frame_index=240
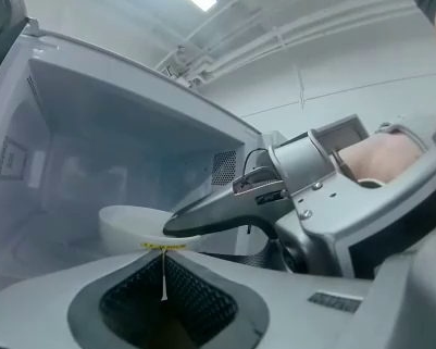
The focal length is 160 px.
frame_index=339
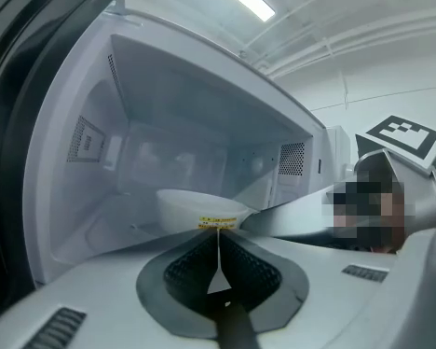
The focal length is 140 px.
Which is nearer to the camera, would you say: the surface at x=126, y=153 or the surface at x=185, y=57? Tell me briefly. Looks like the surface at x=185, y=57.
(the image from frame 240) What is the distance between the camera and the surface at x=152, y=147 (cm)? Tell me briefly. Depth: 32.4 cm.
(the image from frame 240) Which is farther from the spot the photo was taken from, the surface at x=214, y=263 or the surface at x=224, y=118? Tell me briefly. I'd go with the surface at x=224, y=118.
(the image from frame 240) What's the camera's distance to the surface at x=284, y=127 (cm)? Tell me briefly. Somewhere near 205.2 cm.
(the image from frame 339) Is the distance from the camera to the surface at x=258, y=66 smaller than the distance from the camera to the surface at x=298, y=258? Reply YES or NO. NO
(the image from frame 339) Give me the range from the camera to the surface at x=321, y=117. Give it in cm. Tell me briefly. It's about 164.5 cm away.
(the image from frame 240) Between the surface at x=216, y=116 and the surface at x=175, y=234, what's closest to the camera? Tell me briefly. The surface at x=175, y=234 sits closer.
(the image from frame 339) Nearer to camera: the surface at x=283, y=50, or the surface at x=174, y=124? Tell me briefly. It looks like the surface at x=174, y=124 is nearer.
